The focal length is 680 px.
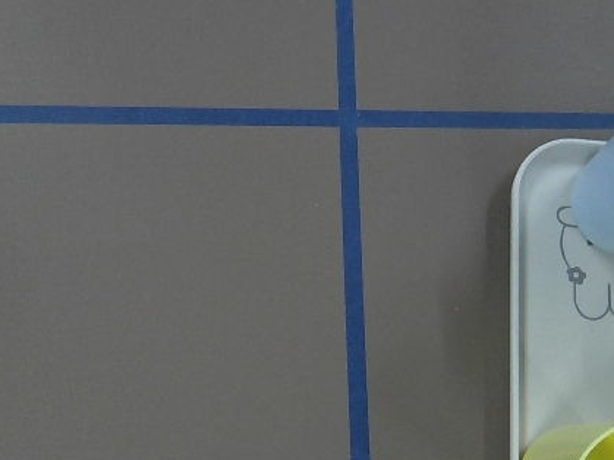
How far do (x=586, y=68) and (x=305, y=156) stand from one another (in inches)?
6.86

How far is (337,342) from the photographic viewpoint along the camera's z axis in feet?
1.156

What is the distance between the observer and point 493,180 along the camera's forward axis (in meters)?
0.374

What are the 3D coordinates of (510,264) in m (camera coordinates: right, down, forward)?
(0.109, 0.018, 0.358)

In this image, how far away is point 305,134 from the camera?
37.4cm

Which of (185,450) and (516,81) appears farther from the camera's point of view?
(516,81)

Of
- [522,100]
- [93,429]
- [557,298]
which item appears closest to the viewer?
[93,429]

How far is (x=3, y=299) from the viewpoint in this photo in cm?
34.8

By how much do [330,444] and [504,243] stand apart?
0.142 meters

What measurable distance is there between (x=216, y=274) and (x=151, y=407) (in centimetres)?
7.3

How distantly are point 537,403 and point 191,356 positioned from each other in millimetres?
181

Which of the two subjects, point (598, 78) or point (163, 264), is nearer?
point (163, 264)

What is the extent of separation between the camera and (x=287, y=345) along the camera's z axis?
35.1 cm

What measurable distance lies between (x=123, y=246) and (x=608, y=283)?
0.851 ft

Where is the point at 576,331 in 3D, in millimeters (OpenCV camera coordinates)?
(145, 55, 357)

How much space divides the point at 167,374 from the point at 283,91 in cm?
16.3

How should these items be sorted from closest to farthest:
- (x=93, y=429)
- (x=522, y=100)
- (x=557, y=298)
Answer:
(x=93, y=429)
(x=557, y=298)
(x=522, y=100)

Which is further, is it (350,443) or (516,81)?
(516,81)

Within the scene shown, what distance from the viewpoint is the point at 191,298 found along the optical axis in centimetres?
35.3

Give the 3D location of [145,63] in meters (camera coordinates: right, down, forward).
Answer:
(-0.087, -0.090, 0.377)

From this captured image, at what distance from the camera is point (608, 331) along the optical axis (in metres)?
0.358

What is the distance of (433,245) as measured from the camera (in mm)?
365

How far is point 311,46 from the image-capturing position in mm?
385
